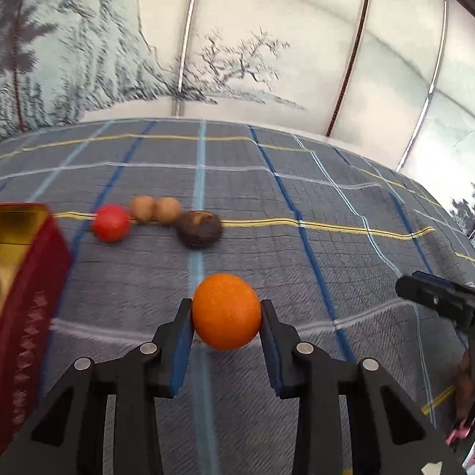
Query: To crop the orange at x=225, y=304 out of the photo while keeping the red tomato at x=111, y=223, which edge should you trim from: top or bottom?
A) top
B) bottom
Result: B) bottom
Query: In 'from the camera, the orange at x=225, y=304 is on the ___ of the red tomato at x=111, y=223', which option is incorrect, left or right?
A) right
B) left
Result: B) left
Query: Trimming the image from the bottom edge upward, which of the red tomato at x=111, y=223 or the orange at x=225, y=304 stays visible longer?
A) the orange
B) the red tomato
Result: B) the red tomato
